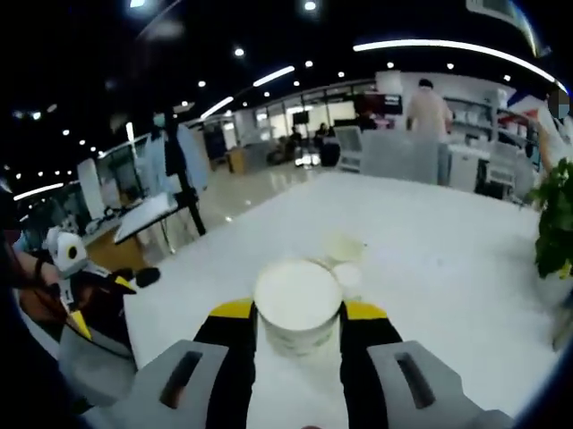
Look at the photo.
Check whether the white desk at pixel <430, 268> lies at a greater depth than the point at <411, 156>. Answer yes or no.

No.

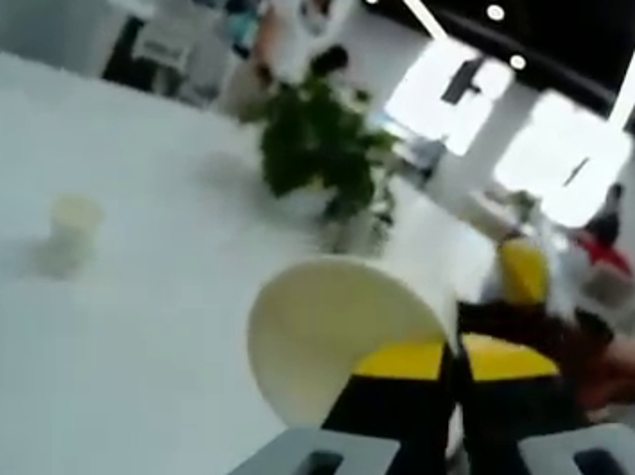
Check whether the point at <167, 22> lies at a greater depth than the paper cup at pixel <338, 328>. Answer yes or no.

Yes.

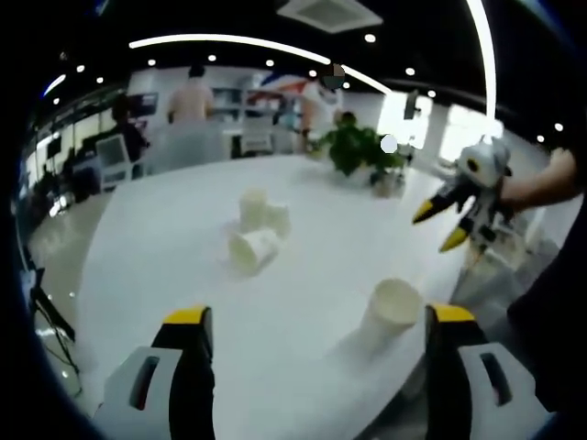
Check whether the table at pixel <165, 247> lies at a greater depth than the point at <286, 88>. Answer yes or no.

No.

